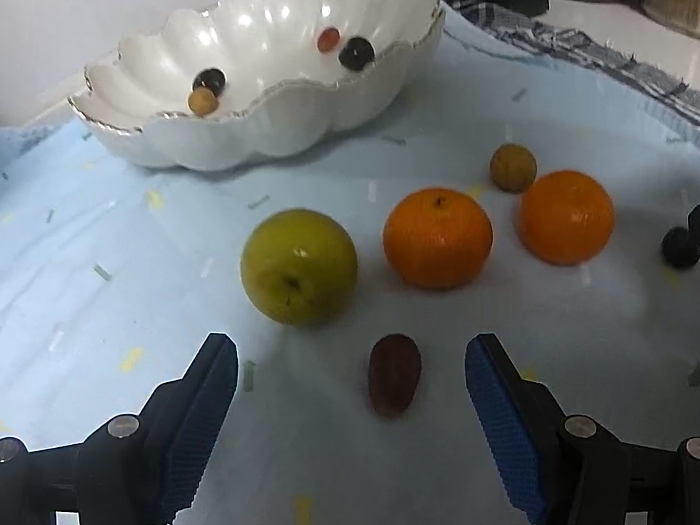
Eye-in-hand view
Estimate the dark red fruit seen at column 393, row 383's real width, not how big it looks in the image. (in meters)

0.019 metres

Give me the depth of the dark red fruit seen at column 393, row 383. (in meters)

0.147 metres

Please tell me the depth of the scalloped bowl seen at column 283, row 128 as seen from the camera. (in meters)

0.220 metres

